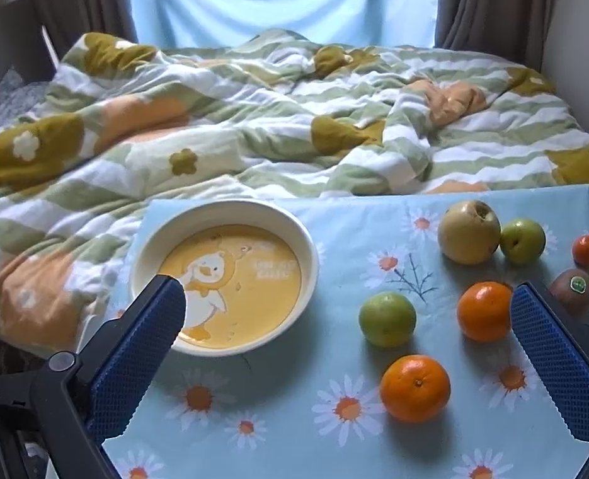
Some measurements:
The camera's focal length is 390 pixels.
What's the distance from my viewpoint to pixel x=415, y=91?
(A) 914 mm
(B) 589 mm
(C) 379 mm
(A) 914 mm
farther from camera: pixel x=282, y=427 than pixel x=346, y=319?
(A) No
(B) Yes
(A) No
How much further away from here is pixel x=382, y=24 than pixel x=416, y=270?
(A) 1568 mm
(B) 646 mm
(C) 414 mm
(D) 1006 mm
(D) 1006 mm
